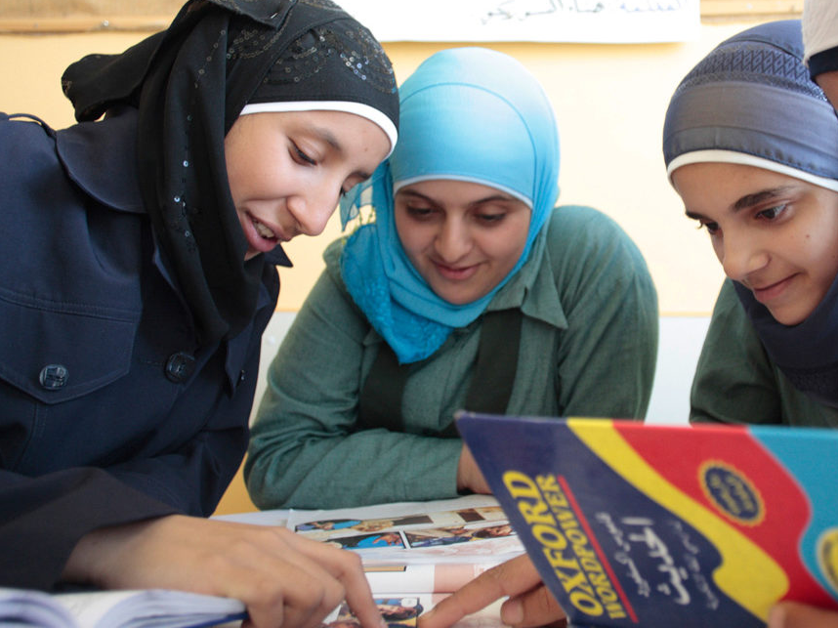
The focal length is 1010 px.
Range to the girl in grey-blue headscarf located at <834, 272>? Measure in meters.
0.974
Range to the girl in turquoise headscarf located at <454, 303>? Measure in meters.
1.222
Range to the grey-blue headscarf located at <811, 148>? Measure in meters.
0.941
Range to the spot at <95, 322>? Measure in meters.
0.823
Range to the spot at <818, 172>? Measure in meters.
0.943
